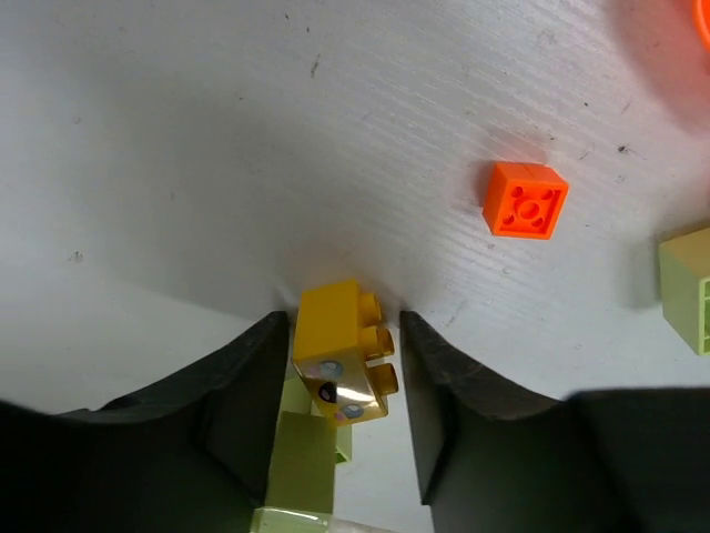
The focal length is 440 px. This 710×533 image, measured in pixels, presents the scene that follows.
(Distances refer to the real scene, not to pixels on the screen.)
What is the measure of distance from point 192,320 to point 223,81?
8.0cm

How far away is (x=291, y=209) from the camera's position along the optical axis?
4.95 inches

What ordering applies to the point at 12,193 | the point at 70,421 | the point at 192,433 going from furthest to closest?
1. the point at 12,193
2. the point at 192,433
3. the point at 70,421

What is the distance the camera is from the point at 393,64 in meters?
0.104

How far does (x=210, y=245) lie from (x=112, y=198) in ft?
0.098

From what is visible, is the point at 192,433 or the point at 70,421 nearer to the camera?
the point at 70,421

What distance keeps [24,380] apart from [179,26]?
0.148 m

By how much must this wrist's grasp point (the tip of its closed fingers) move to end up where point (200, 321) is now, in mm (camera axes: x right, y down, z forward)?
(-49, 1, 0)

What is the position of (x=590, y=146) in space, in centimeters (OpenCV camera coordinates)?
(6.3, -3.4, 11.6)

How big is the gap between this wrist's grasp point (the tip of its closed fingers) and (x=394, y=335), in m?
0.020

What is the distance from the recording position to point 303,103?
4.30 inches

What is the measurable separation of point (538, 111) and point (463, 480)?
9.1 centimetres

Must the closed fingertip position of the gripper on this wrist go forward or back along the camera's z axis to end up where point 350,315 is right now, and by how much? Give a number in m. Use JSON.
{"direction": "back", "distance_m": 0.023}

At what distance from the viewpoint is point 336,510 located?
22.1 cm

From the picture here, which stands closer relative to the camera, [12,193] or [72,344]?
[12,193]

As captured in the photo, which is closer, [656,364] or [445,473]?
[445,473]

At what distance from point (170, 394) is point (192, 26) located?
0.082 metres

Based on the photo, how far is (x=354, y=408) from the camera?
0.424 ft

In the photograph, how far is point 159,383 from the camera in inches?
3.41

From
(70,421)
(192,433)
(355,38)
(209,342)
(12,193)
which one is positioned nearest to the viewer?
(70,421)

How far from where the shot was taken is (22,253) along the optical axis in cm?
13.4

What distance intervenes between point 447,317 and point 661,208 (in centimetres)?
7.1

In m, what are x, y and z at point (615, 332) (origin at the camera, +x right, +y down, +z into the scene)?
(0.092, 0.021, 0.153)

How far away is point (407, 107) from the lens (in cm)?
11.0

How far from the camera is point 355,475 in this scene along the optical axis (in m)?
0.204

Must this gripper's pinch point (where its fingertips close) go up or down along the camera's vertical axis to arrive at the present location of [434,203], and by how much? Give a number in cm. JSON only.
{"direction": "up", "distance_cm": 3.6}

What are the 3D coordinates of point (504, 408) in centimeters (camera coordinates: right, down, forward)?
(2.2, 2.1, 6.6)
